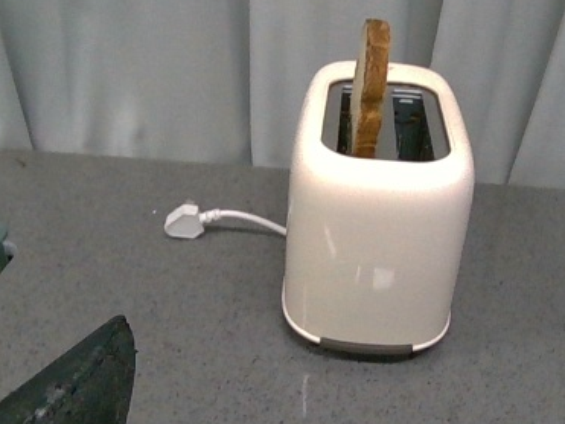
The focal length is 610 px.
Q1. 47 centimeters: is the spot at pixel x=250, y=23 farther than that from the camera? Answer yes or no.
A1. Yes

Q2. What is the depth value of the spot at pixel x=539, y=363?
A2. About 46.4 centimeters from the camera.

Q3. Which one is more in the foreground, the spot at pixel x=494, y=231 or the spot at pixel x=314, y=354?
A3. It looks like the spot at pixel x=314, y=354 is nearer.

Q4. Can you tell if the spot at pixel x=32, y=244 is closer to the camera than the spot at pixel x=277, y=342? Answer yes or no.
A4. No

